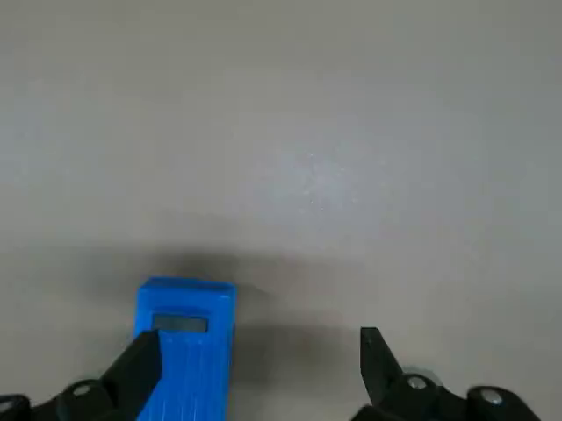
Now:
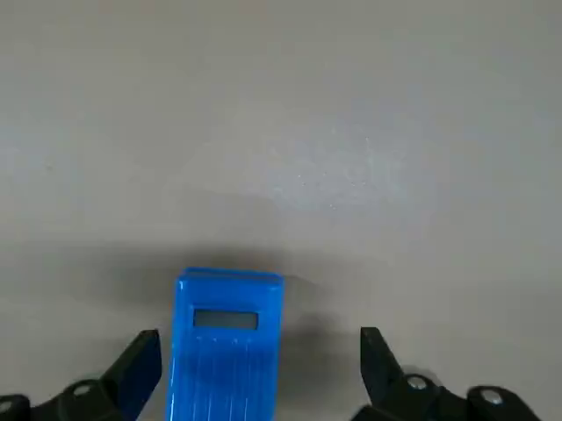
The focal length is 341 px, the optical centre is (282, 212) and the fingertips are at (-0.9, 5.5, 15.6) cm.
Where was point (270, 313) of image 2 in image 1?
[220, 318]
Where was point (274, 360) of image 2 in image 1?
[222, 359]
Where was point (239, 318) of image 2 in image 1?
[191, 322]
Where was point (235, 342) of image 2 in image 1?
[187, 343]
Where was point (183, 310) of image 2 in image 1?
[143, 315]
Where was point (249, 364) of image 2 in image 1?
[200, 362]
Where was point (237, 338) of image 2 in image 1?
[189, 339]
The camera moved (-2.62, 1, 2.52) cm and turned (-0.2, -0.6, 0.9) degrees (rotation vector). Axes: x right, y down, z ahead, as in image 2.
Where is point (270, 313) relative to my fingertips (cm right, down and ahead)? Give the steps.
Same point in image 1: (220, 318)
Lens distortion: small
Corrected for the turn = (220, 318) rotated by (0.2, 0.6, -0.9) degrees = (225, 317)
Disparity in x = 225 - 270 = -45 px
Pixels from centre = 225 - 282 = -57 px
Depth = (focal length × move right - pixels from centre × move ahead) / disparity = (341 × (-2.62) - (-57) × 2.52) / (-45) = (-893.42 - (-143.64)) / (-45) = -749.78 / (-45) = 16.7 cm
Right of the camera = (x - centre x) × depth / focal length = (270 - 282) × 16.7 / 341 = -0.6 cm
Down from the camera = (y - centre y) × depth / focal length = (313 - 212) × 16.7 / 341 = 4.9 cm
From the fingertips = (right, down, depth) - fingertips = (-0.6, 4.9, 16.7) - (-0.9, 5.5, 15.6) = (0.3, -0.6, 1.1) cm
If I closed now, would that point be between the fingertips? maybe
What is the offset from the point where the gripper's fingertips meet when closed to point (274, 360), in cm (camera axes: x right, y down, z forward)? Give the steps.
Same point in image 1: (222, 359)
Lens distortion: small
Corrected for the turn = (222, 359) rotated by (0.2, 0.6, -0.9) degrees = (228, 358)
Disparity in x = 228 - 274 = -46 px
Pixels from centre = 228 - 282 = -54 px
Depth = (focal length × move right - pixels from centre × move ahead) / disparity = (341 × (-2.62) - (-54) × 2.52) / (-46) = (-893.42 - (-136.08)) / (-46) = -757.34 / (-46) = 16.5 cm
Right of the camera = (x - centre x) × depth / focal length = (274 - 282) × 16.5 / 341 = -0.4 cm
Down from the camera = (y - centre y) × depth / focal length = (360 - 212) × 16.5 / 341 = 7.2 cm
From the fingertips = (right, down, depth) - fingertips = (-0.4, 7.2, 16.5) - (-0.9, 5.5, 15.6) = (0.5, 1.7, 0.9) cm
If I closed now, would that point be between the fingertips? no
